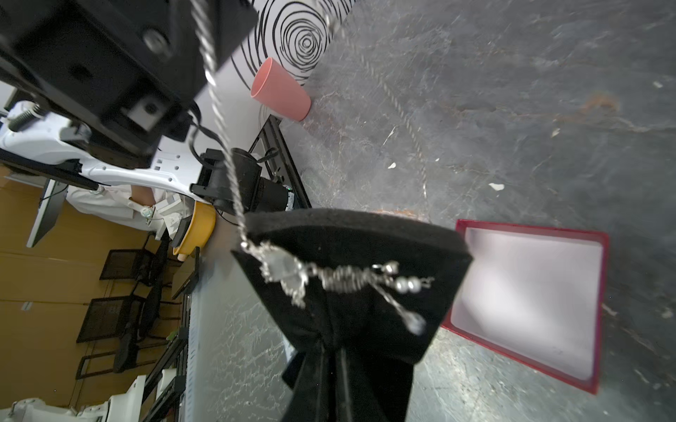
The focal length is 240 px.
At what distance from the camera does the surface at (191, 347) appear (inches)?

22.9

Range to the surface at (141, 148) (inches)?

4.6

depth from camera for the surface at (333, 171)
Measure in inches.

14.9

Out of the surface at (523, 87) and the surface at (53, 313), which is closer in?

surface at (523, 87)

